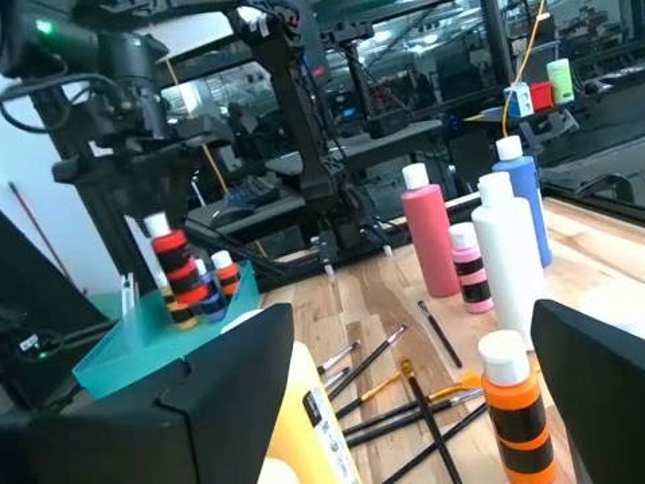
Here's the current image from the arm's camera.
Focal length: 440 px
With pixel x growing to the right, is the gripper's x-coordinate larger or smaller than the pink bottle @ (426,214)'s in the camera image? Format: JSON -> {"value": "smaller"}
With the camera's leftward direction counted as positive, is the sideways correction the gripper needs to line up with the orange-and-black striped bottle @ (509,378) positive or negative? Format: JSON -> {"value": "negative"}
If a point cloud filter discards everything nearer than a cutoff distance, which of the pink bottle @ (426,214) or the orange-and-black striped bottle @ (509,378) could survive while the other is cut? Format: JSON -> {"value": "the pink bottle"}
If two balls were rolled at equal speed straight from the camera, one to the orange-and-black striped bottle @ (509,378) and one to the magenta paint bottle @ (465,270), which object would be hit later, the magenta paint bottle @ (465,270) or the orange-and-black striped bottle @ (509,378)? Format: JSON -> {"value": "the magenta paint bottle"}
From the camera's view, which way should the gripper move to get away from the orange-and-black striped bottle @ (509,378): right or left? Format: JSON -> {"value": "left"}
